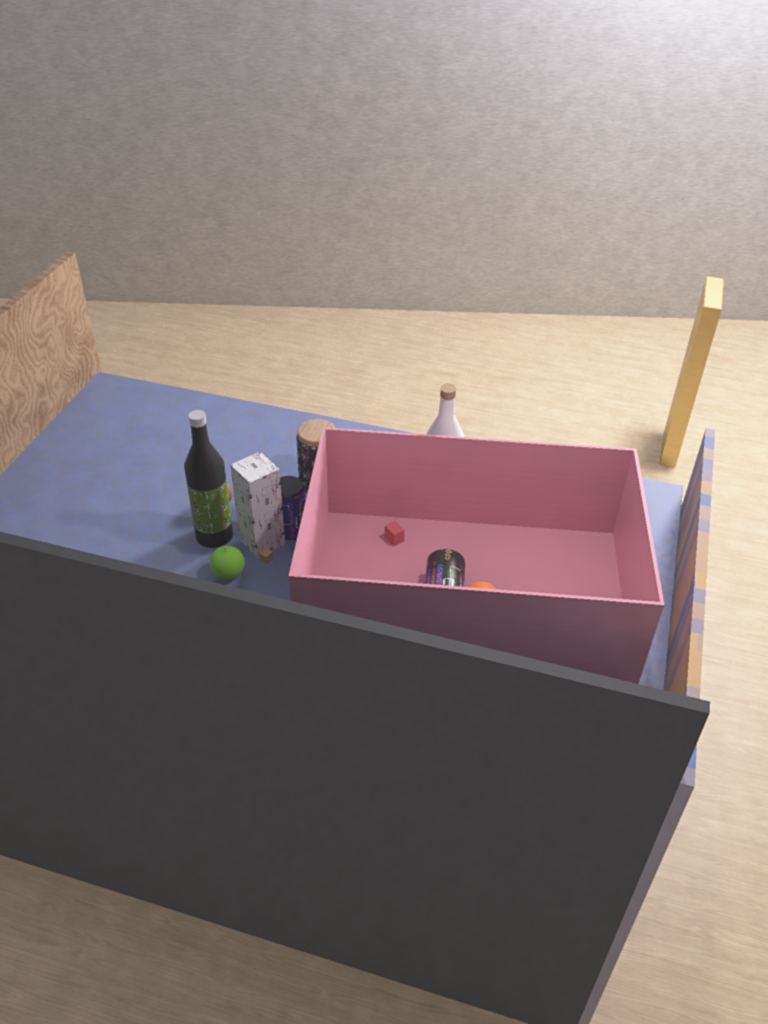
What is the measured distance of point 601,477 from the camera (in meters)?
1.81

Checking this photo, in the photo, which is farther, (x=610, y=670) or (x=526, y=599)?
(x=610, y=670)

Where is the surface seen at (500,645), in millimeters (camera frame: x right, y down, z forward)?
(197, 226, 1572)

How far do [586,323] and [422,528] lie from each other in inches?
100.77

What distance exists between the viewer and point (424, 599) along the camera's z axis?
59.54 inches

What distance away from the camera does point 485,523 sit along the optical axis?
1922mm

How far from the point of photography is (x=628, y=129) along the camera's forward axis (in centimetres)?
365.9

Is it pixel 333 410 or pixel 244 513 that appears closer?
pixel 244 513

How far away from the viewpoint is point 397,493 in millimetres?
1888

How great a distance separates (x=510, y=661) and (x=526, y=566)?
0.59m

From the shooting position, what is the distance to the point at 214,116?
3.67 meters

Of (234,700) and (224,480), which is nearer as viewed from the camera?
(234,700)

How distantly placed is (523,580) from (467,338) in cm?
242.3

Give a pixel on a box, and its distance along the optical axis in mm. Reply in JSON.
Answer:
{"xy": [258, 503], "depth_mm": 1756}

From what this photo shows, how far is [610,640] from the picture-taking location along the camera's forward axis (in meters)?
1.54

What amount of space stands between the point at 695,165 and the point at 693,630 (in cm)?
283.4

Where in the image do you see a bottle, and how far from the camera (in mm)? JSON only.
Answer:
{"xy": [207, 487], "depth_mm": 1755}

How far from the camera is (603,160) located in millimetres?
3744

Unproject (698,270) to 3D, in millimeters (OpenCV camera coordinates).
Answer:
(1371, -1053, 4054)
